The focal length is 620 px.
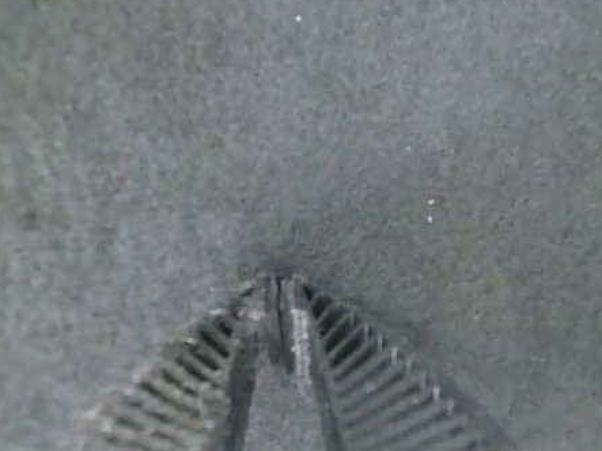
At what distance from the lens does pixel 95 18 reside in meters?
0.107

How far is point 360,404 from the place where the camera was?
9.3cm

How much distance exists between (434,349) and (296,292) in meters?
0.033

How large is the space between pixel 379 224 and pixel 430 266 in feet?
0.044

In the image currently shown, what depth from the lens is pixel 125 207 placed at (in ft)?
0.381

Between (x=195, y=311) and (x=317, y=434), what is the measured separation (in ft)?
0.120

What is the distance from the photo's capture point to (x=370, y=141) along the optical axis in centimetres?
11.4

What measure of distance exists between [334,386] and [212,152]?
0.047 m

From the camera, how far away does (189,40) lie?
108mm

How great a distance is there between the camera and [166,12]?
0.351 feet

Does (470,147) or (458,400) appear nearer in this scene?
(458,400)

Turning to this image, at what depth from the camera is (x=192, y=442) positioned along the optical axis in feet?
0.286

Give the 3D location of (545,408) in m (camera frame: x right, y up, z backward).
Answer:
(0.052, -0.039, -0.130)

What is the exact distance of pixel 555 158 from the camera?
0.380ft

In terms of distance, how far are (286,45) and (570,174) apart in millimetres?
59

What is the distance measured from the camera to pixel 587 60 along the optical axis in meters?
0.111

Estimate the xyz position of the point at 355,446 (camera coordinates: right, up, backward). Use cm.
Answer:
(0.8, -3.1, -8.7)

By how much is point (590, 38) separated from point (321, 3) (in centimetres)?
4.9

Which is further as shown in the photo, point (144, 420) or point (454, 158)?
point (454, 158)

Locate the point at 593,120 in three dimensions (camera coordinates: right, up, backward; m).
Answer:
(0.055, 0.020, -0.114)

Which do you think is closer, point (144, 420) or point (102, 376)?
point (144, 420)
